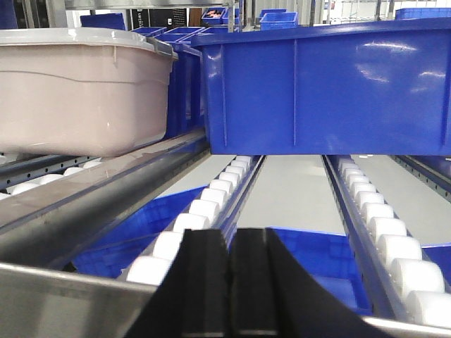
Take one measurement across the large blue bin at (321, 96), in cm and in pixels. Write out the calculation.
True span ~ 16.6 cm
Edge pixels: (321, 26), (321, 153)
Span in pixels = 153 - 26 = 127 px
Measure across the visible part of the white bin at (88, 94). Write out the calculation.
True span ~ 15.2 cm
Edge pixels: (88, 27), (88, 154)
Span in pixels = 154 - 27 = 127 px
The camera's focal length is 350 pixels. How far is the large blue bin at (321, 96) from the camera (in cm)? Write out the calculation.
Distance = focal length * true span / span in pixels = 350 * 16.6 / 127 = 45.7 cm
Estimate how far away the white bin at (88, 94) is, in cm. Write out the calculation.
Distance = focal length * true span / span in pixels = 350 * 15.2 / 127 = 41.9 cm
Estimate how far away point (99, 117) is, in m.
0.423
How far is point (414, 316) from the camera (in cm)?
17.3
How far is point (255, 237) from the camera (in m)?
0.105
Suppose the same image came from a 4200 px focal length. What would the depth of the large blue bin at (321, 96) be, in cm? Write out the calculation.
Distance = focal length * true span / span in pixels = 4200 * 16.6 / 127 = 549.0 cm
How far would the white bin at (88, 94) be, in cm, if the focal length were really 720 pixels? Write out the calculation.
Distance = focal length * true span / span in pixels = 720 * 15.2 / 127 = 86.2 cm
